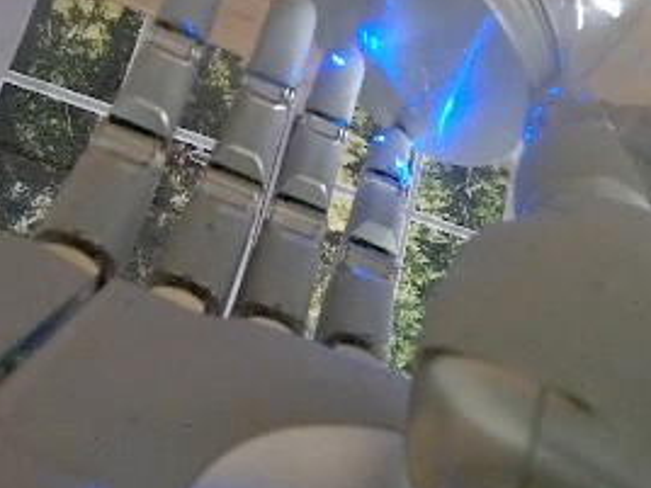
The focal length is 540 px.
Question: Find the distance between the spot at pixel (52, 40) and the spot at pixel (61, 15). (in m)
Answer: I get 0.026 m.

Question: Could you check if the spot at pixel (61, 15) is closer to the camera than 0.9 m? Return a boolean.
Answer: True

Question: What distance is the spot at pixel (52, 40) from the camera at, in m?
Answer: Its depth is about 0.537 m.

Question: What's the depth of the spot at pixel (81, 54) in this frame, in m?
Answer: It's roughly 0.541 m from the lens.

